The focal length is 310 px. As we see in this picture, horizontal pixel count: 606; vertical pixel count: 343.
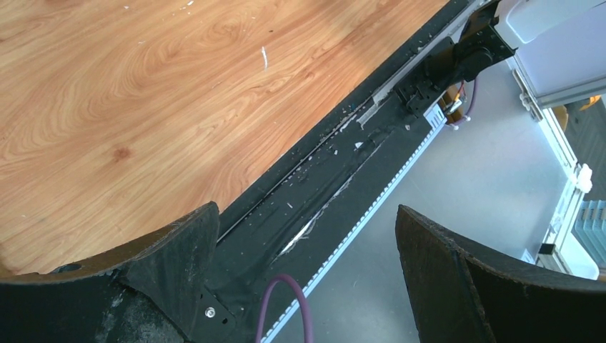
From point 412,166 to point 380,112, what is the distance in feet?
0.346

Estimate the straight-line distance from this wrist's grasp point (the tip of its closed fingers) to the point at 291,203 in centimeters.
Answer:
25.3

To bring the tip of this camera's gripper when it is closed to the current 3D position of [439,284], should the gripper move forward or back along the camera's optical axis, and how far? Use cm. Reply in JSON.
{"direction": "back", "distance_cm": 5.0}

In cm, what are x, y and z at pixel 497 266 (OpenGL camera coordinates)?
(4.8, -2.4, -7.8)

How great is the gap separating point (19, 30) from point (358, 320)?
497mm

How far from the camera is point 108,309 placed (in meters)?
0.067

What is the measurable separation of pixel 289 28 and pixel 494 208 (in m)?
0.515

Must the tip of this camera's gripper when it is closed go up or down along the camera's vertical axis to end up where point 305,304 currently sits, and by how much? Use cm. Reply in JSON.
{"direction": "down", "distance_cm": 9.7}

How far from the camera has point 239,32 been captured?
39.3 centimetres

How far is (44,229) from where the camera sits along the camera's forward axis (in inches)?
10.96

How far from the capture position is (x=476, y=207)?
0.583 meters

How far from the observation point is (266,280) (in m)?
0.369

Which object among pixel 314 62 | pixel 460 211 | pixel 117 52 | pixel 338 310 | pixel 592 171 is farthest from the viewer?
pixel 592 171

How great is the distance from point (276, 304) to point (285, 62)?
31.4 centimetres

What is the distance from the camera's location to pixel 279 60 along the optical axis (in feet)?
1.365

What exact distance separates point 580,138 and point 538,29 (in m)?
3.144

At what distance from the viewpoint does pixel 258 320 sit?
339mm

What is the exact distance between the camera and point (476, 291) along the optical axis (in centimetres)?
7.8

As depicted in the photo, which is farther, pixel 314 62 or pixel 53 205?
pixel 314 62

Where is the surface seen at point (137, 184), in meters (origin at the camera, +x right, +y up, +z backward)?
(-0.177, -0.010, -0.319)

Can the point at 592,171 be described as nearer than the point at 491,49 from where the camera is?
No

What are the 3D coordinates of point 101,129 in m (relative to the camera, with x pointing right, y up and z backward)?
(-0.208, 0.045, -0.309)

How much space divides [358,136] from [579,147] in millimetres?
3186

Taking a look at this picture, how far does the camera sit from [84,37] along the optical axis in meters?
0.310

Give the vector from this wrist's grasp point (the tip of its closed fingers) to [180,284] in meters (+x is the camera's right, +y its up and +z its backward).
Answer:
(-0.042, -0.020, 0.045)

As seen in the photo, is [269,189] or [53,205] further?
[269,189]

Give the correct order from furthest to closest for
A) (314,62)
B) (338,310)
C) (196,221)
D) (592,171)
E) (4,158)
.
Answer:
(592,171)
(314,62)
(338,310)
(4,158)
(196,221)
